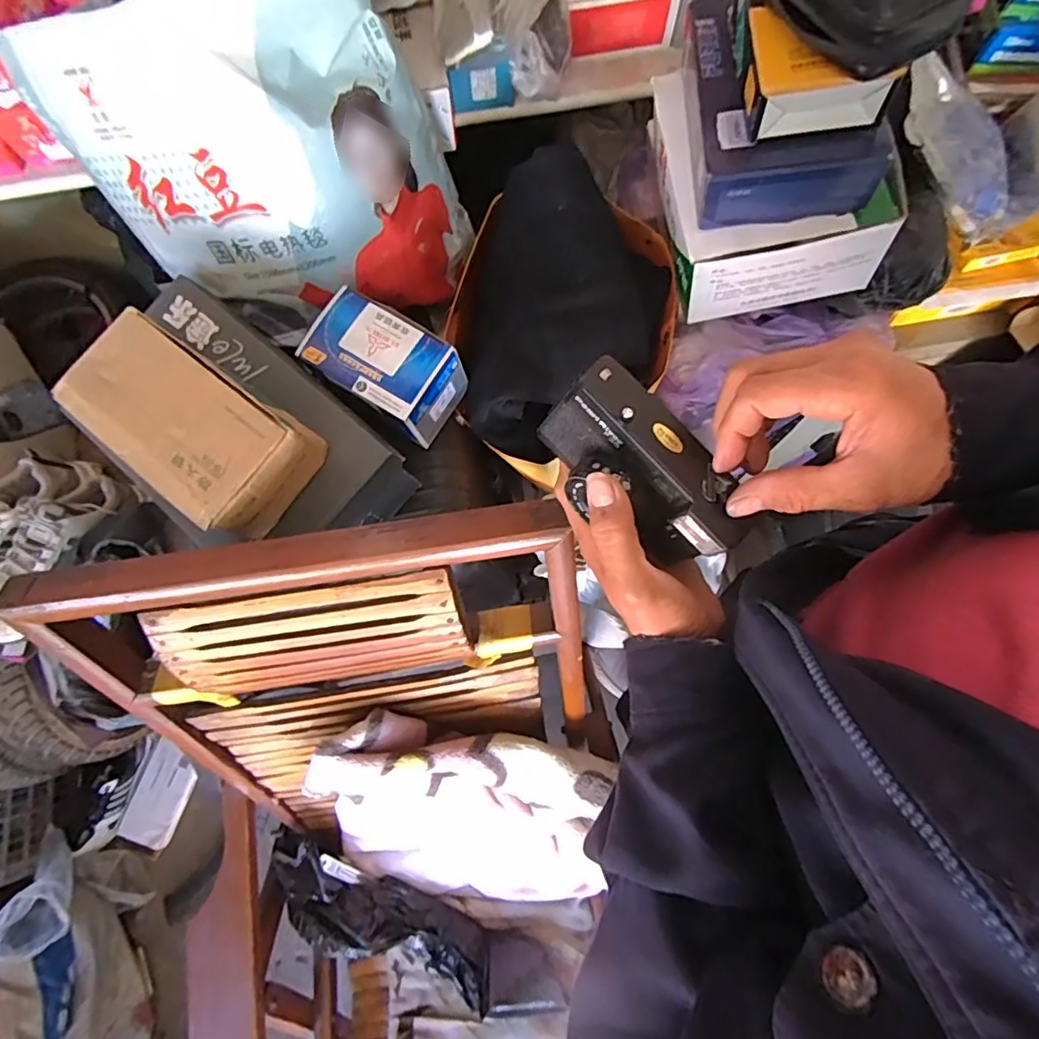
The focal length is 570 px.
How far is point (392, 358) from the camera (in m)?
0.551
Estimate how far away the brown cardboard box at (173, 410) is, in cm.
49.9
